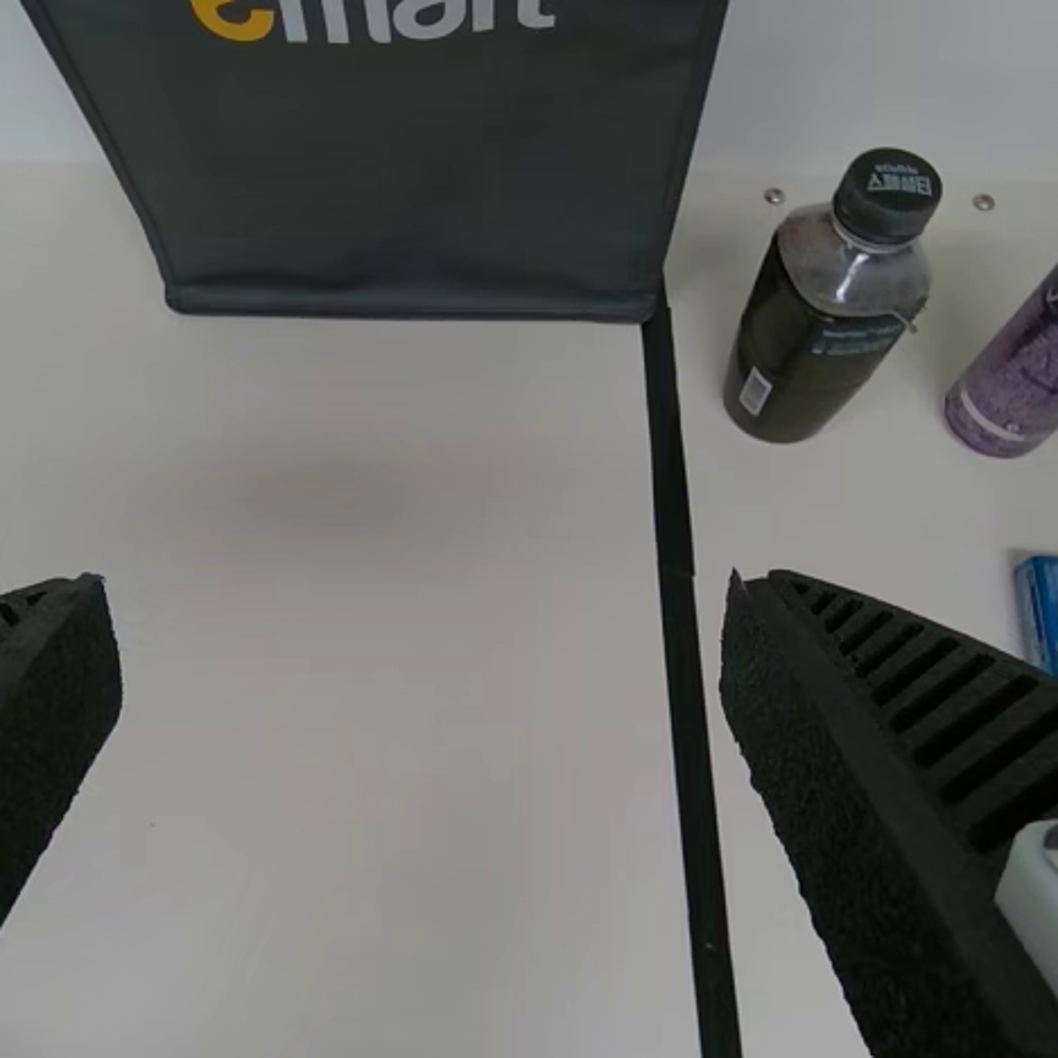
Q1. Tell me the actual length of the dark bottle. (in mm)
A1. 163mm

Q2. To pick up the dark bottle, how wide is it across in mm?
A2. 72mm

